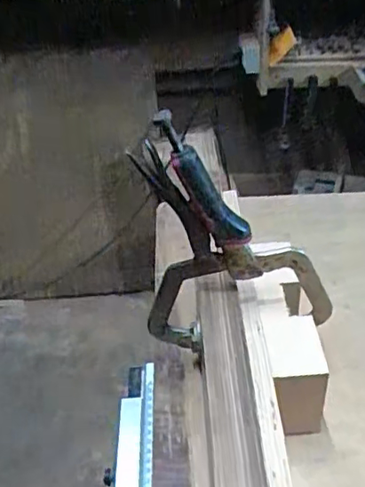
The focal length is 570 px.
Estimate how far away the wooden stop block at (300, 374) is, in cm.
50.6
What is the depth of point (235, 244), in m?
0.46
